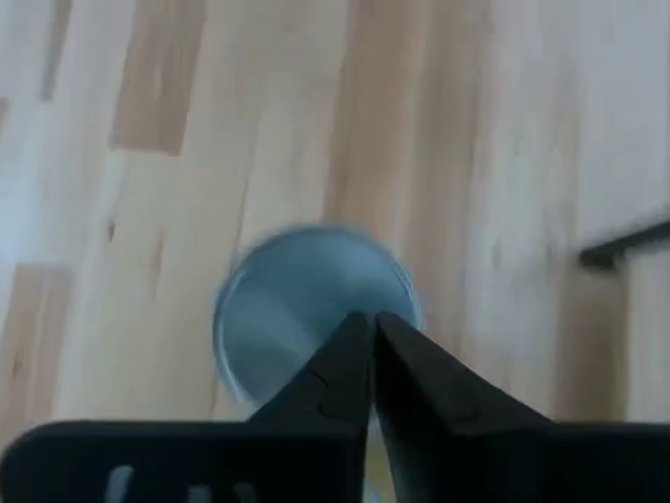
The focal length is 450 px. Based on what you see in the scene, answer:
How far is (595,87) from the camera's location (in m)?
0.23

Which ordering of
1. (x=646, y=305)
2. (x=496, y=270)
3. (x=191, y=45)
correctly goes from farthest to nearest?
(x=191, y=45), (x=496, y=270), (x=646, y=305)

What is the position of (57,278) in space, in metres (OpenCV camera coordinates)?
(-0.160, 0.016, 0.257)

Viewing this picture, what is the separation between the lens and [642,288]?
7.10 inches

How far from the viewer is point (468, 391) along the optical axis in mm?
66

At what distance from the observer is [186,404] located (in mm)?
239

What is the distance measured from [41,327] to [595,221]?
1.002 feet

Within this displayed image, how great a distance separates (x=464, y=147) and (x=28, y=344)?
0.875 feet

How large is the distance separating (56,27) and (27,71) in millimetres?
34

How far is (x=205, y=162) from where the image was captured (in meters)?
0.26

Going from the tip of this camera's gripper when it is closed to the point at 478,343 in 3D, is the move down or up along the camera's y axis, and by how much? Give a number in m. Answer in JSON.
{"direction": "down", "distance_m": 0.027}

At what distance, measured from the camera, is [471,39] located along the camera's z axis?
0.811 ft

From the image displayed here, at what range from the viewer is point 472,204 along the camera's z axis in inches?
9.25

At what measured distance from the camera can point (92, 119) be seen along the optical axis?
268mm

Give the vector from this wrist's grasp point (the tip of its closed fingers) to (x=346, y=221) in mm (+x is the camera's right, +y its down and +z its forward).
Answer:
(-3, -35, 132)

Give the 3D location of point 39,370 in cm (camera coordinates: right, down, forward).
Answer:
(-16.7, 6.8, 25.1)

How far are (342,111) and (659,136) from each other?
0.16 m

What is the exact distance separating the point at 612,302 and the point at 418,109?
138mm

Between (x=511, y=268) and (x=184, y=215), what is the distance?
0.18 m

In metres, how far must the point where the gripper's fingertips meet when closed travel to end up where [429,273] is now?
0.13

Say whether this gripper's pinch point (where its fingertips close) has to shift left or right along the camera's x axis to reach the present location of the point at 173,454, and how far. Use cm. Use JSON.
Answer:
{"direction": "left", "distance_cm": 2.1}

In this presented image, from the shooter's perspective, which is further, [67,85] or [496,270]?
[67,85]

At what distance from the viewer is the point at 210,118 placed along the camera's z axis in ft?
0.85

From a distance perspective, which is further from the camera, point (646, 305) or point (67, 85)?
point (67, 85)

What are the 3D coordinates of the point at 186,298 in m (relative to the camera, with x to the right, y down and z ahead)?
(-0.082, 0.026, 0.247)

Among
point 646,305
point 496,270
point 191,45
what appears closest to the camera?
point 646,305

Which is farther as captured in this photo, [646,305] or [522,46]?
[522,46]
